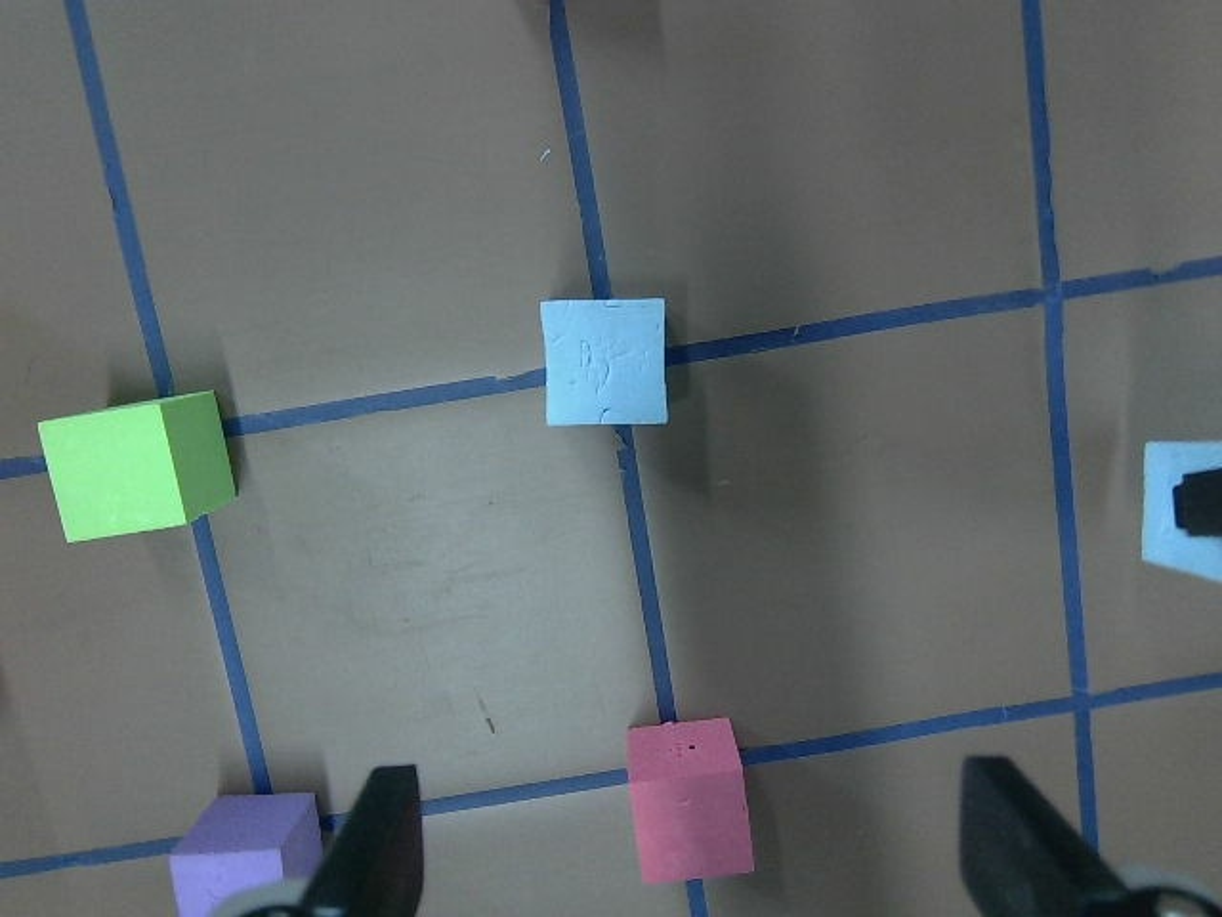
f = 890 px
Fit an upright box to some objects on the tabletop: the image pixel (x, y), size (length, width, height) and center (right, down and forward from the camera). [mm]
1. green block: [163, 463], [65, 60, 62], [-237, 1, 456] mm
2. pink block: [688, 797], [65, 60, 58], [42, 185, 491] mm

